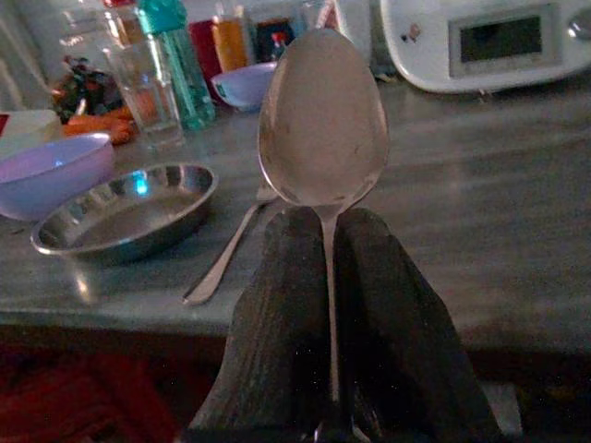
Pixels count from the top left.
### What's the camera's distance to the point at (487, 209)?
23.9 centimetres.

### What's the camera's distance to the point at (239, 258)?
24.6 centimetres.

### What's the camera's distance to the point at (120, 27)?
73.6 centimetres.

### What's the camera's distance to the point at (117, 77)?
51.2 centimetres.

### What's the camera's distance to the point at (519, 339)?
15.7 centimetres.

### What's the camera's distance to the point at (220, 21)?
68.8 centimetres.

